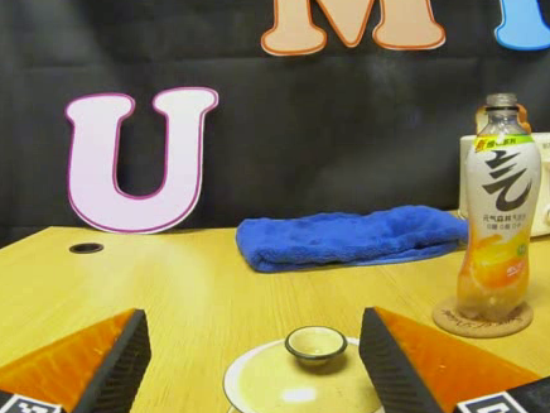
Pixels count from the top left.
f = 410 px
Operator: What's the z-distance of the lidded teacup near (308, 401) from the camera? Tell me briefly.
Robot: Somewhere near 153 millimetres.
Operator: What's the z-distance of the spot at pixel (346, 387) from the camera? Tell me briefly.
Robot: Somewhere near 158 millimetres.
Operator: What's the z-distance of the spot at pixel (206, 82) from the camera? Tell me briefly.
Robot: Somewhere near 744 millimetres.
Operator: What's the z-distance of the spot at pixel (496, 57) from the camera? Tell me briefly.
Robot: Somewhere near 723 millimetres.
Operator: What's the z-distance of the spot at pixel (138, 63) from the camera? Tell me briefly.
Robot: Somewhere near 745 millimetres.
